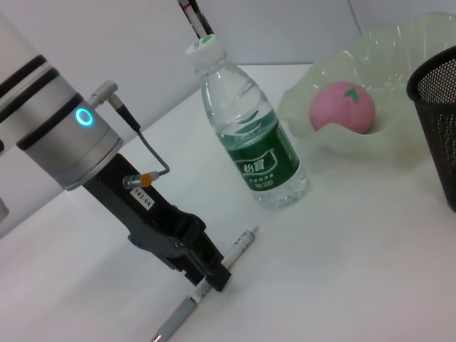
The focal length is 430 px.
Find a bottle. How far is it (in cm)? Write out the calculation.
Pixel: (253, 146)
Endpoints: (200, 40), (289, 204)
Span in the image = sqrt((289 - 200)^2 + (204 - 40)^2) = 187 px
Real span ≈ 18.3 cm
Depth = focal length * real span / span in the image = 430 * 18.3 / 187 = 42.1 cm
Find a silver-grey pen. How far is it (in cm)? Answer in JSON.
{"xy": [239, 246], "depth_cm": 42.0}
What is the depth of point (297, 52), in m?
0.733
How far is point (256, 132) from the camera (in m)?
0.399
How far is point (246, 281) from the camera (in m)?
0.386
